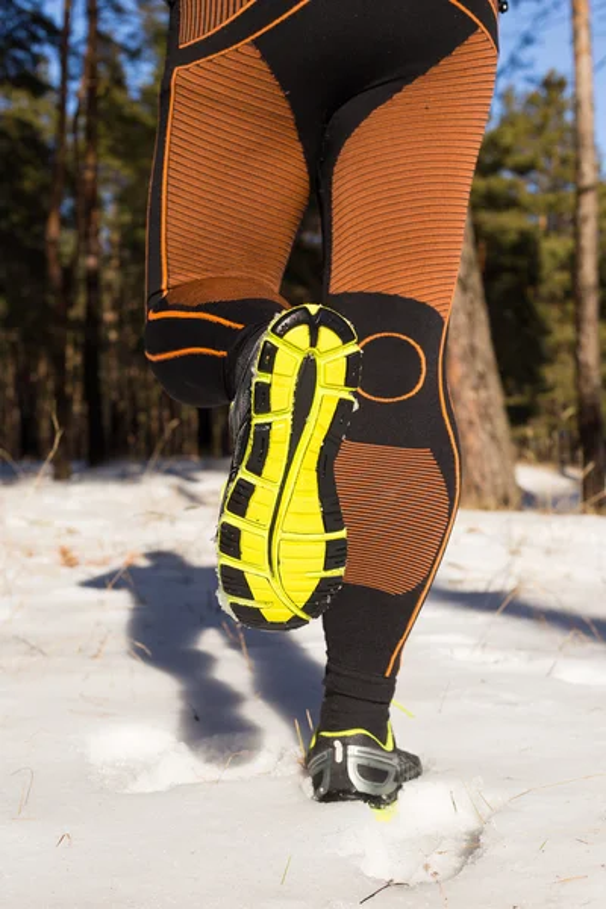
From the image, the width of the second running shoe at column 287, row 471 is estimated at 8.7cm.
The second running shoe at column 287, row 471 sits 113.2cm from the camera.
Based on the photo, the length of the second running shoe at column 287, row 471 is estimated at 28.0cm.
